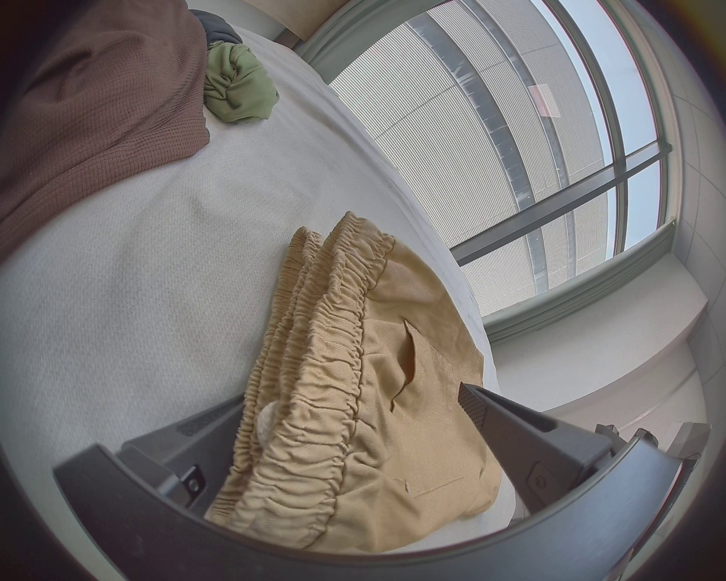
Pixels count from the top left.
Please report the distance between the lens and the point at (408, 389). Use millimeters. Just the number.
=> 116
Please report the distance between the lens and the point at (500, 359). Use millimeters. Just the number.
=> 1647
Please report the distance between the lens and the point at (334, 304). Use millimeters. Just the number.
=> 81
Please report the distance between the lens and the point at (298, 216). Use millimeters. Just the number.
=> 152
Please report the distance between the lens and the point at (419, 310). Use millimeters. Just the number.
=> 154
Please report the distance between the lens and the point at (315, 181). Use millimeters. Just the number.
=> 195
